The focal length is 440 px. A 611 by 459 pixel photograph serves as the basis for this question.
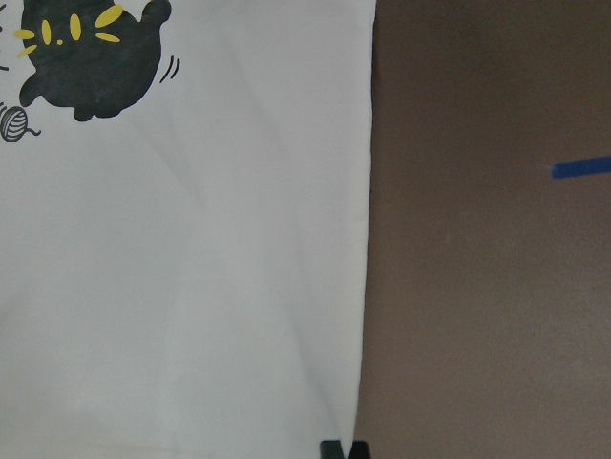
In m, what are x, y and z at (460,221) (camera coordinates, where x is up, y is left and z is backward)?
(0.004, -0.100, -0.286)

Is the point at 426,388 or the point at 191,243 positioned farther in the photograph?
the point at 191,243

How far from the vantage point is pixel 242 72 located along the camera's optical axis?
317 mm

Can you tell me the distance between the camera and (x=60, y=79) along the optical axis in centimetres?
35.1

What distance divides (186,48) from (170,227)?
13.2 centimetres

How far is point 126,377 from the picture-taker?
1.102 feet

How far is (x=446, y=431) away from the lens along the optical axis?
29.8 centimetres

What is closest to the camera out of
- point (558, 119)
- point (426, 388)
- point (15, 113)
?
point (558, 119)

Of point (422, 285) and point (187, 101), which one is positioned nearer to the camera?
point (422, 285)

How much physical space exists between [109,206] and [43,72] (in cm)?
12.3

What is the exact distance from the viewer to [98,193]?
345 mm

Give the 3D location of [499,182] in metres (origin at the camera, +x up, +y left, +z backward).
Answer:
(0.029, -0.121, -0.277)

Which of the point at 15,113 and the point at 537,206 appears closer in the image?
the point at 537,206

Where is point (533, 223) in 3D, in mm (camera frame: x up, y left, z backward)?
(3, -141, -274)

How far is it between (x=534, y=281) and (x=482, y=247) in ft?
0.123

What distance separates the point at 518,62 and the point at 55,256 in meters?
0.362

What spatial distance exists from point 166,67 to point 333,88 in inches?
5.00

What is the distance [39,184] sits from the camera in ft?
1.167

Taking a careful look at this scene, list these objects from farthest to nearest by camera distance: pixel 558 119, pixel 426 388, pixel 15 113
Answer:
pixel 15 113 > pixel 426 388 > pixel 558 119

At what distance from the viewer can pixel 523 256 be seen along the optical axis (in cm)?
27.8

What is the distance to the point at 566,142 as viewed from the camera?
263 mm

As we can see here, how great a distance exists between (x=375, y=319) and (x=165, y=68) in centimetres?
23.9

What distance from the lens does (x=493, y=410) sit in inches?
11.36
